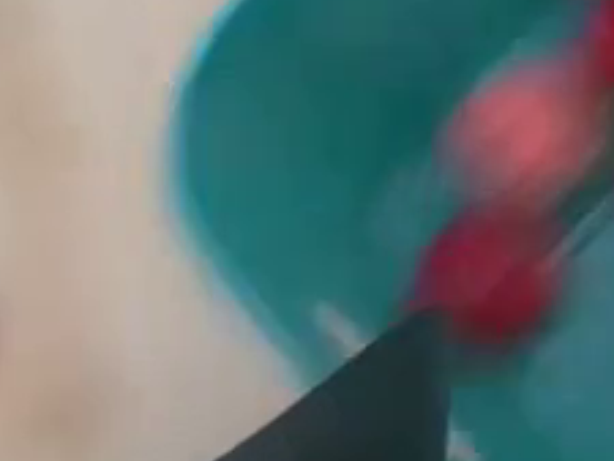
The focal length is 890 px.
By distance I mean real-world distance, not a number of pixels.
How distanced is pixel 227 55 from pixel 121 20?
0.12 meters

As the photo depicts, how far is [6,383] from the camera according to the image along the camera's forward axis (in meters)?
0.23

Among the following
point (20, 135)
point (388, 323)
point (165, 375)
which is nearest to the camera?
point (388, 323)

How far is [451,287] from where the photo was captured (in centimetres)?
16.0

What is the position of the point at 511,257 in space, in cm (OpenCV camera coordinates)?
(3.7, 0.5, 15.9)

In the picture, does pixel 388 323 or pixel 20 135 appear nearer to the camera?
pixel 388 323

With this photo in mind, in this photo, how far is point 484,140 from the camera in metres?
0.16

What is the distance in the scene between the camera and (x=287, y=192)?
15.4 centimetres

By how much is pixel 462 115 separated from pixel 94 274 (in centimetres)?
10.0

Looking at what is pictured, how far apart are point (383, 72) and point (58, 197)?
0.356 ft

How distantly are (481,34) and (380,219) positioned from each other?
0.136 feet

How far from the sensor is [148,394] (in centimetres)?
20.5

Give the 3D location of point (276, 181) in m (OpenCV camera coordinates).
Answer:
(-0.004, -0.008, 0.152)

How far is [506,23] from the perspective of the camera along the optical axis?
6.69 inches

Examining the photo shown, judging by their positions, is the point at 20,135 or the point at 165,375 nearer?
the point at 165,375

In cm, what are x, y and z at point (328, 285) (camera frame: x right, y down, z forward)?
(0.4, 0.9, 15.2)

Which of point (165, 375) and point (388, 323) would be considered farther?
point (165, 375)

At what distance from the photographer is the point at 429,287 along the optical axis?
16.2cm

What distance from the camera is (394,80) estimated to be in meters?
0.17

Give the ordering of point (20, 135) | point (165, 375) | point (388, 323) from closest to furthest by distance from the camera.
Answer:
point (388, 323), point (165, 375), point (20, 135)

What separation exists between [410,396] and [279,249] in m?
0.07

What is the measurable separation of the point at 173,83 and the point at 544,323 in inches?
4.84

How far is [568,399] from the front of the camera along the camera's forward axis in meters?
0.15
